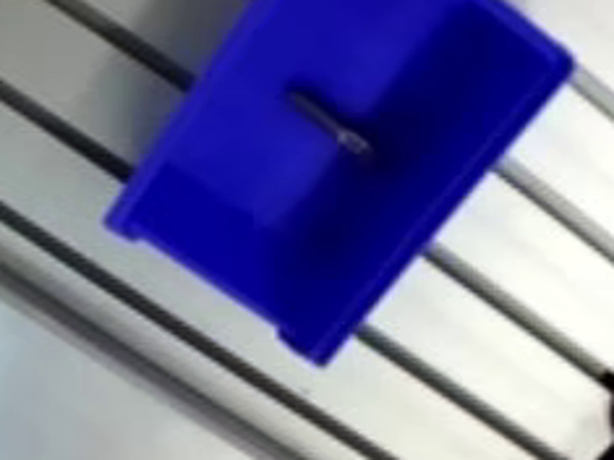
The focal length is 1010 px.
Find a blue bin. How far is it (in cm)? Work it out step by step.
Location: (374, 48)
Opposite edges: (220, 50), (445, 216)
Size in pixels = sqrt((445 - 220)^2 + (216 - 50)^2) = 280 px
Physical size: about 9.9 cm
Depth = focal length * physical size / size in pixels = 1010 * 9.9 / 280 = 35.7 cm
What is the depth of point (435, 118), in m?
0.393
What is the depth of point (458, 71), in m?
0.391
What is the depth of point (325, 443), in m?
0.488
